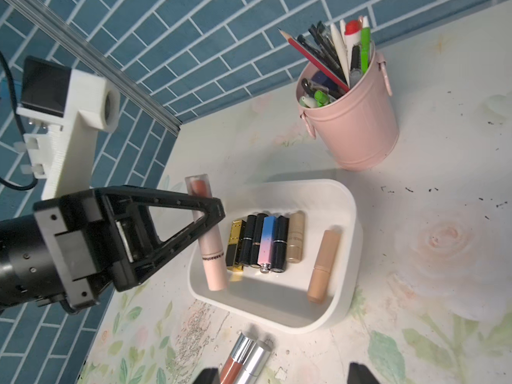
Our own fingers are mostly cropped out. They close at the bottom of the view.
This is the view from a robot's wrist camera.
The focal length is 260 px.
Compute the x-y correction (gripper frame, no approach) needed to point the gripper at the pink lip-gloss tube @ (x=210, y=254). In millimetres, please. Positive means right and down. (-58, 29)
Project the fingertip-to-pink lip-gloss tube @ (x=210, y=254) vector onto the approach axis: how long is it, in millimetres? 126
